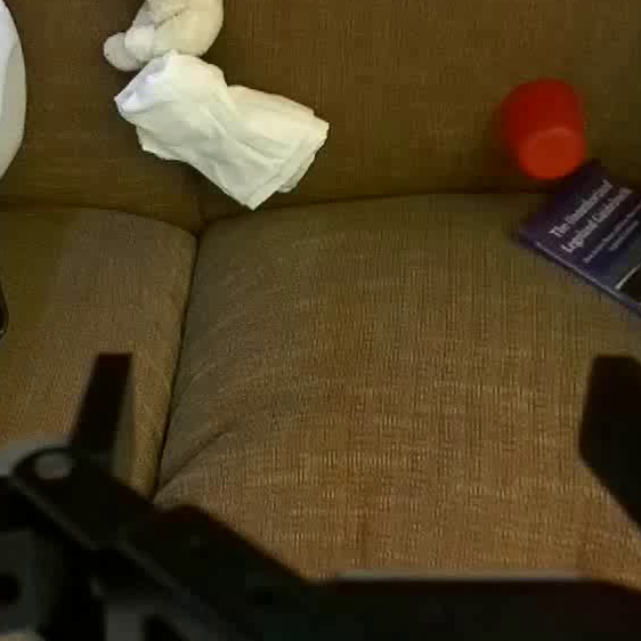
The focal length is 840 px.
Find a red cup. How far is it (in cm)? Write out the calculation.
Position in the image: (543, 127)
Edge pixels: (533, 81), (551, 181)
Size in pixels = √((551 - 533)² + (181 - 81)²) = 102 px
Physical size ≈ 10.1 cm
Distance = focal length × physical size / size in pixels = 840 × 10.1 / 102 = 83.2 cm
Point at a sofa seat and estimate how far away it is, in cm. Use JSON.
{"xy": [389, 325], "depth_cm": 77.6}
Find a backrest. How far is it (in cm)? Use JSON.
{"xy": [407, 66], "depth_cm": 82.8}
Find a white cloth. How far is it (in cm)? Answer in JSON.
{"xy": [230, 129], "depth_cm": 84.6}
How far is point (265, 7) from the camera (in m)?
0.823
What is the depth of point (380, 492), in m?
0.691
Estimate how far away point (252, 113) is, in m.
0.846
